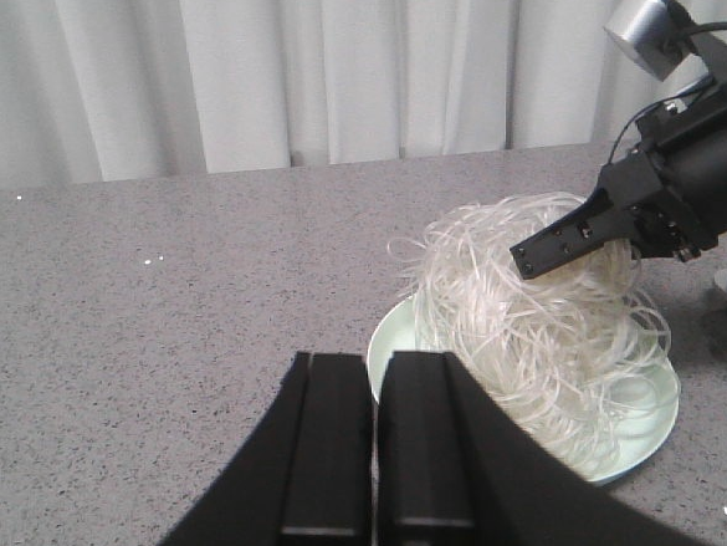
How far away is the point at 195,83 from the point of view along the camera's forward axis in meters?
0.638

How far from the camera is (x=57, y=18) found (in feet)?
1.995

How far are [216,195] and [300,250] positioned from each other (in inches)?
5.99

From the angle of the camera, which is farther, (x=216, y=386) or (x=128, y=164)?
(x=128, y=164)

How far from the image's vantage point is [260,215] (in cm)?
59.9

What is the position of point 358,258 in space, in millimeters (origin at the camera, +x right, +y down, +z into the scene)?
(-4, -13, 525)

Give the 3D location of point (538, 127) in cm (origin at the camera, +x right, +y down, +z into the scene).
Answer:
(20.7, -17.2, 71.2)

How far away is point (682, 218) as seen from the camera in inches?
10.91

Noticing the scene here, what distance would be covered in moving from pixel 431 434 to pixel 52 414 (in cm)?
36.6

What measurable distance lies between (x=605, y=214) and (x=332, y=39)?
40.7 centimetres

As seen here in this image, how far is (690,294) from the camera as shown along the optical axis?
0.460 meters

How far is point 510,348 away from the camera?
336 mm

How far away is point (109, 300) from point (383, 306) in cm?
21.7

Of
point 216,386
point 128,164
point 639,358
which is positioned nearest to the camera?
point 639,358

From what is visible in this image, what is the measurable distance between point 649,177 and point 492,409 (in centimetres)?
21.6

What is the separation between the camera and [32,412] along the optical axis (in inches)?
15.42

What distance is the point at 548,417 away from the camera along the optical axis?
323 mm

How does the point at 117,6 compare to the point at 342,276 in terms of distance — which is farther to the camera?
the point at 117,6

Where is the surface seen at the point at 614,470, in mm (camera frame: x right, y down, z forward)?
(129, 101, 316)

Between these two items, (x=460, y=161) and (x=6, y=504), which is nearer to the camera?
(x=6, y=504)

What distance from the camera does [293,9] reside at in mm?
626

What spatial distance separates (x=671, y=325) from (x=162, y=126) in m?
0.551

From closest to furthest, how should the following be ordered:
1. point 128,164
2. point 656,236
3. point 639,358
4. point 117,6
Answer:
point 656,236, point 639,358, point 117,6, point 128,164
